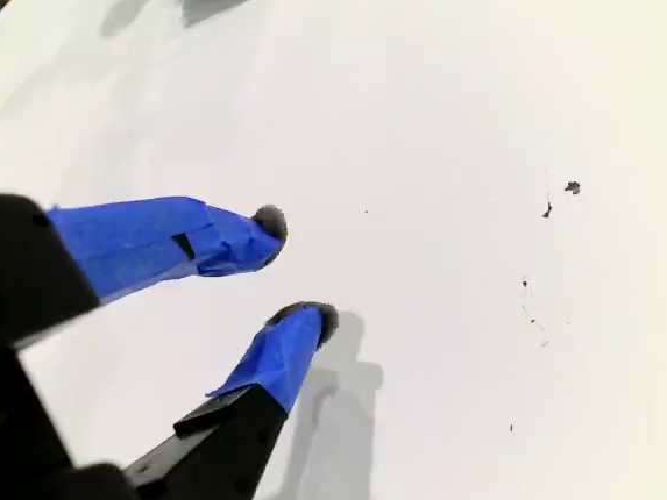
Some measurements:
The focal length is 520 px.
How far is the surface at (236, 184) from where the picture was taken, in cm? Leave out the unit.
22.0
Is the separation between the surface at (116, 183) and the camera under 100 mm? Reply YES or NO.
NO
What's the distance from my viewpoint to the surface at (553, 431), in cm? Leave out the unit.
11.9
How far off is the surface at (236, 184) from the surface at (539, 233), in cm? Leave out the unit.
12.7
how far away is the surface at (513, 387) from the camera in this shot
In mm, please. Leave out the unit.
128
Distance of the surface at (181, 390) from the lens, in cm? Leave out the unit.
19.5
